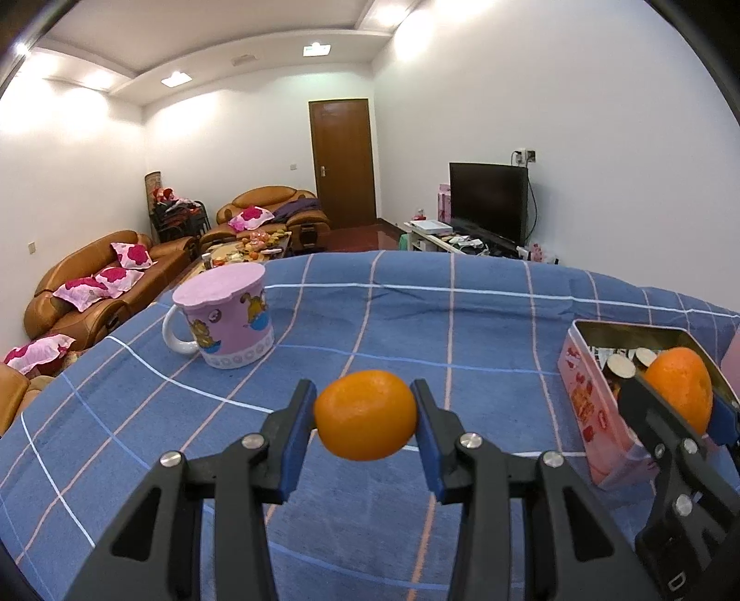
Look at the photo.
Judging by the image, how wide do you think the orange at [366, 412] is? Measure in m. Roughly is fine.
0.04 metres
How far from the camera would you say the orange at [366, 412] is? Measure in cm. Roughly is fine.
9 centimetres
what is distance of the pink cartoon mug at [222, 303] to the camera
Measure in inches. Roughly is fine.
9 inches
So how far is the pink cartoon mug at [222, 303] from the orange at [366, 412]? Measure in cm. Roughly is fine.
19 centimetres
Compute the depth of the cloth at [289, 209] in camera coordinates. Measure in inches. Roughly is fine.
128 inches
